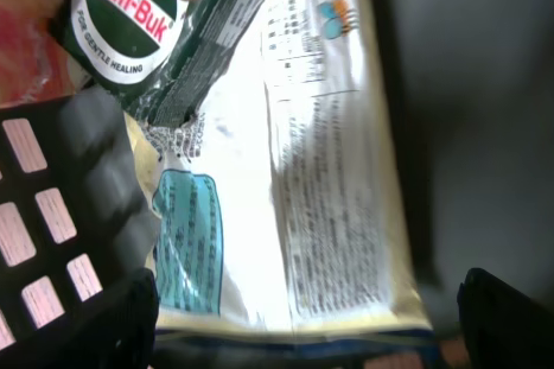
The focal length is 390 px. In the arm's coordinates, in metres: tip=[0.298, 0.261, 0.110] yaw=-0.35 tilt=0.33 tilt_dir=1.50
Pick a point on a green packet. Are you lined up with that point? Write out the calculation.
Green packet: pixel (164, 0)
Where the gripper would land: (315, 228)
Error right in the image ≈ -0.050 m
Error up in the image ≈ 0.079 m
Image right, in the arm's axes = (cos(yaw), sin(yaw)) = (cos(-0.35), sin(-0.35)) = (0.939, -0.343)
Image up, in the arm's axes = (-sin(yaw), cos(yaw)) = (0.343, 0.939)
Move = error right × image right + error up × image up = -0.050 × (0.939, -0.343) + 0.079 × (0.343, 0.939) = (-0.020, 0.091) m
Target = tip + move = (0.298, 0.261) + (-0.020, 0.091) = (0.278, 0.352) m
Distance to move = √((-0.020)² + 0.091²) = 0.093 m
Lined up (within 0.02 m)? 0.093 ≥ 0.02, so no
